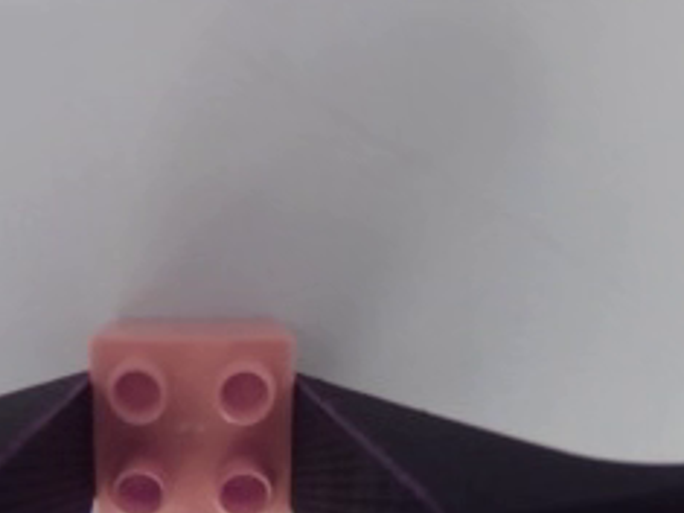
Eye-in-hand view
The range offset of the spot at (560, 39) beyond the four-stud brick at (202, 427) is 0.03 metres.
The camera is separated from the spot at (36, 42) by 0.11 metres.
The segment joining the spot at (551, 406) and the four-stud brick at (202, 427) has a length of 0.07 metres.
